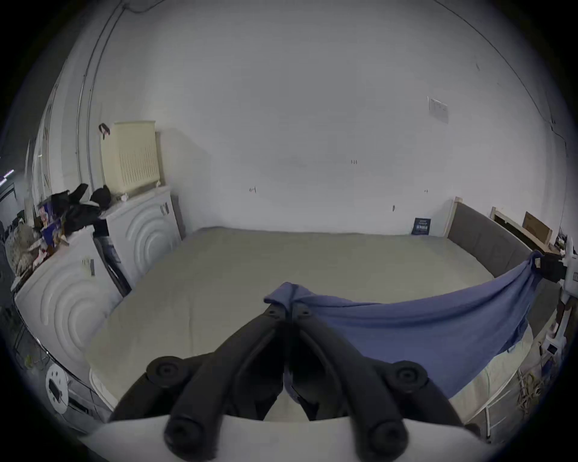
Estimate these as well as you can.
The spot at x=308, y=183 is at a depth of 103 cm.
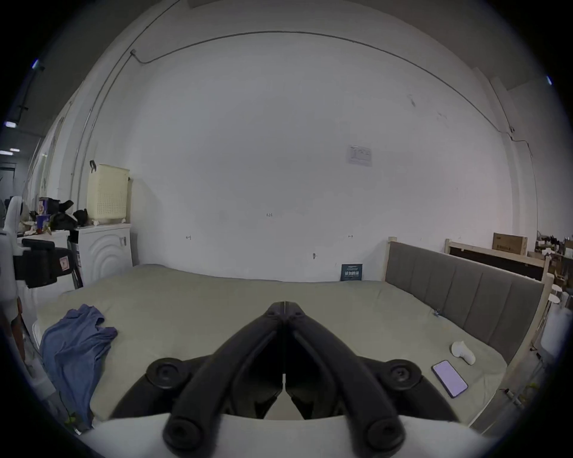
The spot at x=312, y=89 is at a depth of 112 cm.
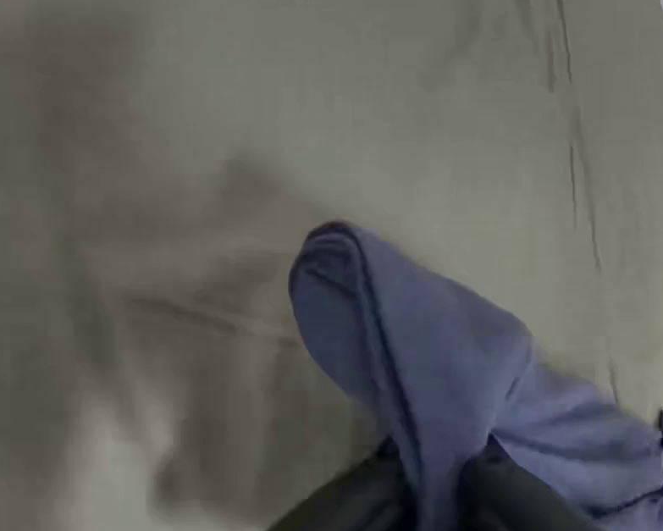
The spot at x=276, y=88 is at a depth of 17 cm.
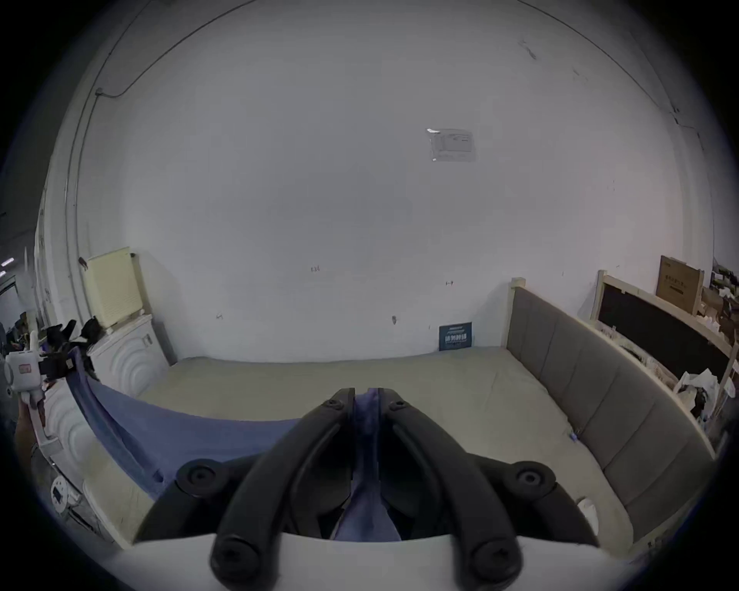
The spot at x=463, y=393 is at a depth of 73 cm.
